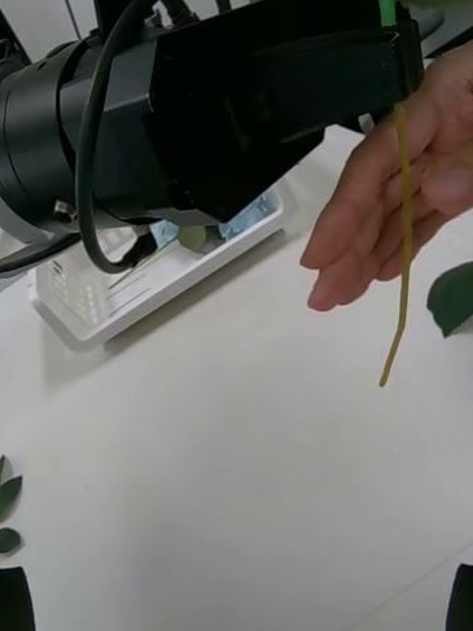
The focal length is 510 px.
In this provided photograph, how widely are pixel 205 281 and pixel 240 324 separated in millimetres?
124

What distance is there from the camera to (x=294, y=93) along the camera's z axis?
0.184 m

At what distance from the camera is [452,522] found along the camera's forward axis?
0.361 meters

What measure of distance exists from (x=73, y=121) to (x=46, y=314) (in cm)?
49.7

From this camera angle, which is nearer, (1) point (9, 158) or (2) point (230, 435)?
(1) point (9, 158)

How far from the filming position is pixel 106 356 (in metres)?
0.704

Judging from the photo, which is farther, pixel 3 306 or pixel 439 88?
pixel 3 306

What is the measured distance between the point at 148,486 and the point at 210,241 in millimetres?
379

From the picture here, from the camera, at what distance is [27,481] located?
0.599 metres

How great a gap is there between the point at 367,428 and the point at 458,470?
0.083 metres

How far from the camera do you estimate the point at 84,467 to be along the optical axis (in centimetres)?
57.2

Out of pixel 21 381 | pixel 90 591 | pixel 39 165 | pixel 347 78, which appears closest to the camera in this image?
pixel 347 78

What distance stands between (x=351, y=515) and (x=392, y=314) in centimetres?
21.4

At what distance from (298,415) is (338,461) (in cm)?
6.7

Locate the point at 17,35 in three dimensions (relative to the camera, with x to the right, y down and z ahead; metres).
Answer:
(-0.855, -1.093, 1.988)

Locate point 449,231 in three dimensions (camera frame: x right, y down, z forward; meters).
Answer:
(0.236, -0.093, 0.570)

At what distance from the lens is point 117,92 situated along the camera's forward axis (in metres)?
0.168

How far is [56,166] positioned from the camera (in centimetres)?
22.5

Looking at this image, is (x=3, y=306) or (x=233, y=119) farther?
(x=3, y=306)

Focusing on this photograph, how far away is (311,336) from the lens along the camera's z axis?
55.4 centimetres

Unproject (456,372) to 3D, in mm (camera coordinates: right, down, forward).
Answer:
(192, 50, 444)

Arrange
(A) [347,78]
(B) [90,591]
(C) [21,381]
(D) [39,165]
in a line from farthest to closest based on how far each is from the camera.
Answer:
1. (C) [21,381]
2. (B) [90,591]
3. (D) [39,165]
4. (A) [347,78]

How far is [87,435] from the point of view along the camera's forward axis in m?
0.606
